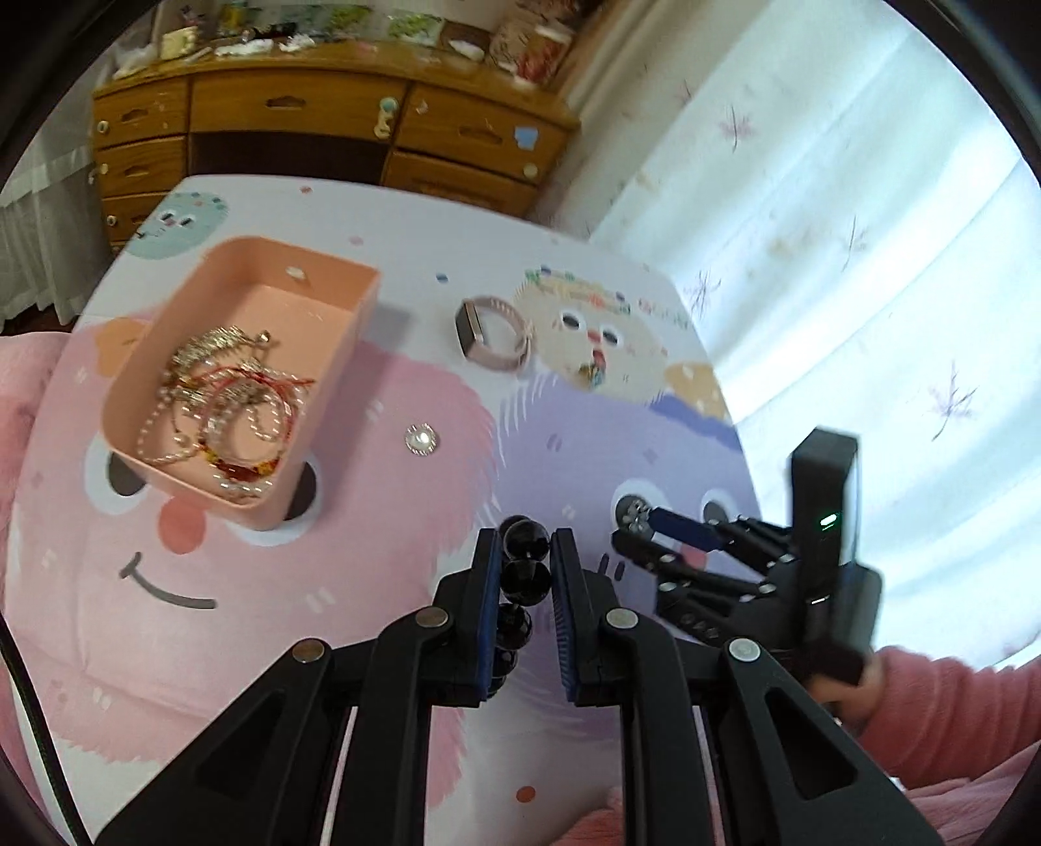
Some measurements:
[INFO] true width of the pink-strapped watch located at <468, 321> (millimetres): 63
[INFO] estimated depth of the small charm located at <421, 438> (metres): 0.254
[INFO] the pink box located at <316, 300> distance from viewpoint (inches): 10.3
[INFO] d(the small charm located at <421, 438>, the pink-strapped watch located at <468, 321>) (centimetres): 9.8
